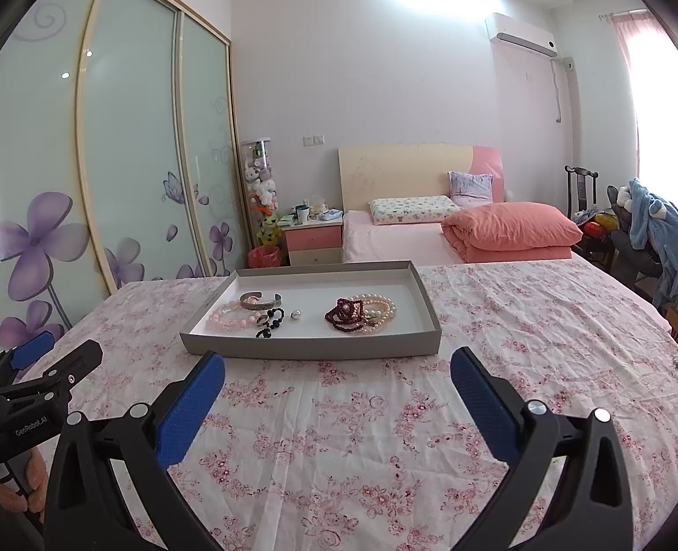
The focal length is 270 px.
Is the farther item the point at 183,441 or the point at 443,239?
the point at 443,239

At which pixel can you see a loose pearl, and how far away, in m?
(297, 314), 0.380 m

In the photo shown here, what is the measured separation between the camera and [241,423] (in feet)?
0.730

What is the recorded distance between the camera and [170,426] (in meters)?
0.061

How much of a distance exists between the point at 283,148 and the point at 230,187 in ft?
1.849

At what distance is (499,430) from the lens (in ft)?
0.208

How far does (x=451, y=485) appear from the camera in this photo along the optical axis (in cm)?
14.7

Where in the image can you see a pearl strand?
(380,311)

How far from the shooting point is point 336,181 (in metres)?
2.221

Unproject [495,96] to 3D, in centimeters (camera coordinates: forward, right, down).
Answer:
(180.1, 145.0, -165.6)

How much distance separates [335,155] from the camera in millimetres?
2129

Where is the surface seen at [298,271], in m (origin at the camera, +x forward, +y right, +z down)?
(0.481, -0.071, -0.007)

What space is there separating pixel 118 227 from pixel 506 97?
307.3 cm

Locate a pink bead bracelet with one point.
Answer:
[228, 324]

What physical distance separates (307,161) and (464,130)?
1.426 m

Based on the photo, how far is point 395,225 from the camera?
182.1 centimetres

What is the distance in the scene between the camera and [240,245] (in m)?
2.204

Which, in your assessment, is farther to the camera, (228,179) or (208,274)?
(228,179)

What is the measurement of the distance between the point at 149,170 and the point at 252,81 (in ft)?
4.626

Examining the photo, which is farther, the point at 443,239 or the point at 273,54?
the point at 273,54

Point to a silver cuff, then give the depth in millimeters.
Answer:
(262, 302), 431 millimeters

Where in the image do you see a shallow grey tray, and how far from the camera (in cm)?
(312,349), 29.2 cm
